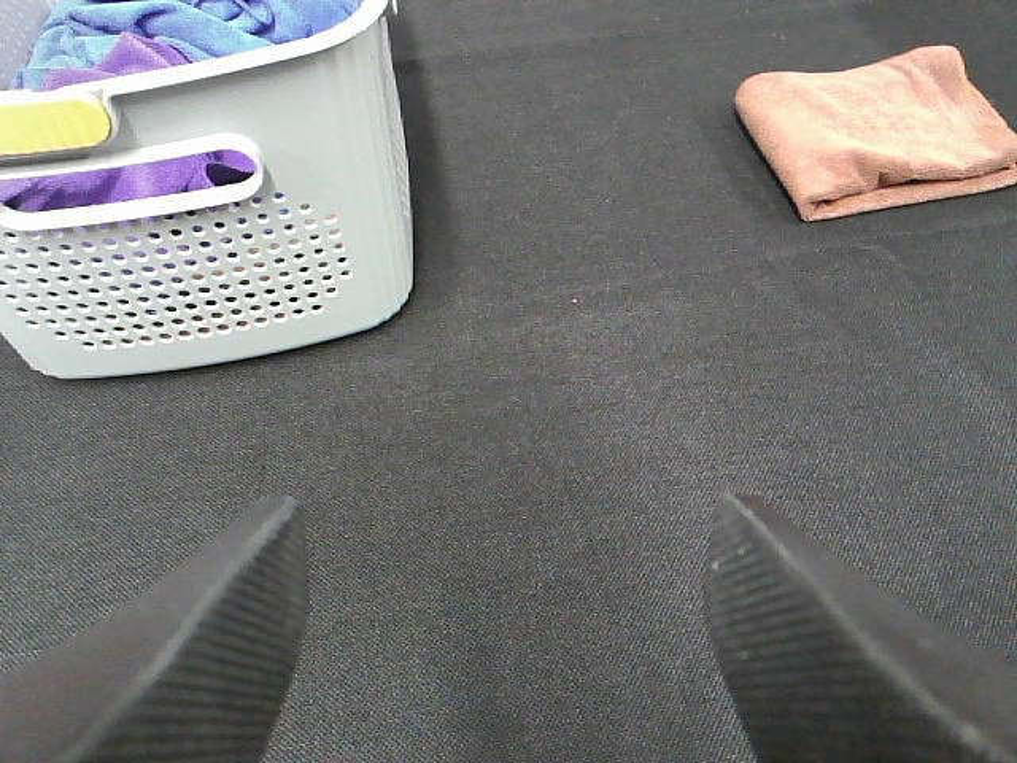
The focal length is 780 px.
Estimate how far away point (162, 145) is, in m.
0.336
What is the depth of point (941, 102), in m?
0.571
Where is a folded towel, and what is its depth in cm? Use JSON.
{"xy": [882, 131], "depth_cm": 54.8}
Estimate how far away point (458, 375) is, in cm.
45.4
